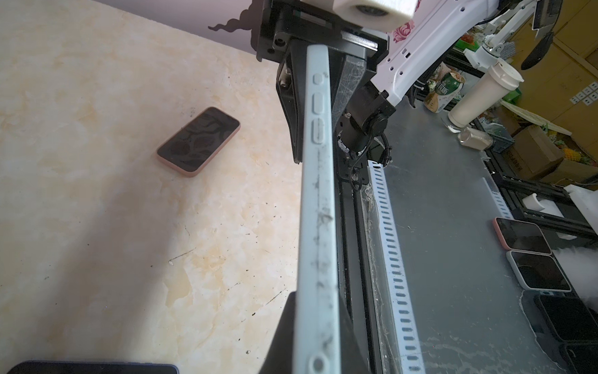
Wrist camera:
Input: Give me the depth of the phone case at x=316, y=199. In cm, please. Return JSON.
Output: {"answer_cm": 6.9}
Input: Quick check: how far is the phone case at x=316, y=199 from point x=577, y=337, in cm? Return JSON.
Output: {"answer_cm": 67.3}
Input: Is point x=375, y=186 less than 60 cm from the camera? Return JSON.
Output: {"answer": true}
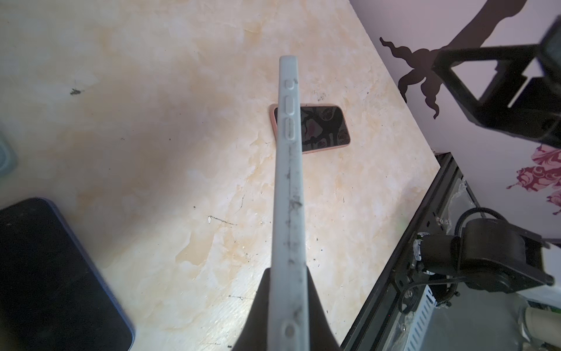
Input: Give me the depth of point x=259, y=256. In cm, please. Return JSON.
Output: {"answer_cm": 24.3}
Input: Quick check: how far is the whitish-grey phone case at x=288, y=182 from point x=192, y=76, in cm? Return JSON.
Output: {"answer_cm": 25.0}
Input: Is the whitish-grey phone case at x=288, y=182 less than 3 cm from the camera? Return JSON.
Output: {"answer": false}
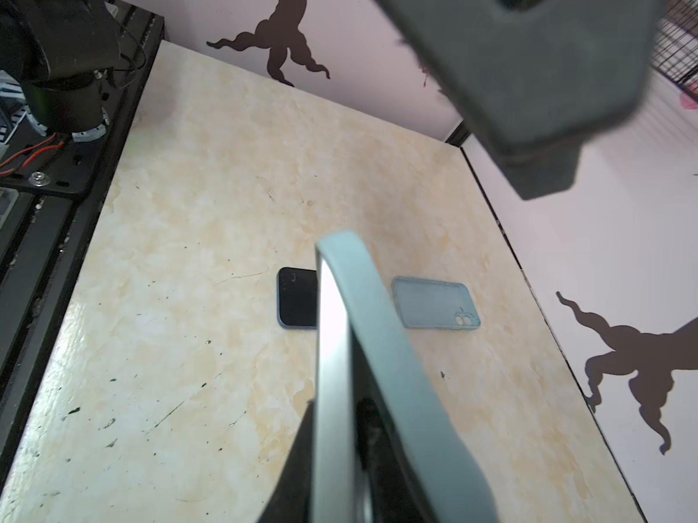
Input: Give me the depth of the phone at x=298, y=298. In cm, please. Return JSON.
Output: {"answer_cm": 34.9}
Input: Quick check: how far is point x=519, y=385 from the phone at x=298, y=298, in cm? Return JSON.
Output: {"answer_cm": 36.0}
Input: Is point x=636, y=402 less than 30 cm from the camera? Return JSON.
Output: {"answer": false}
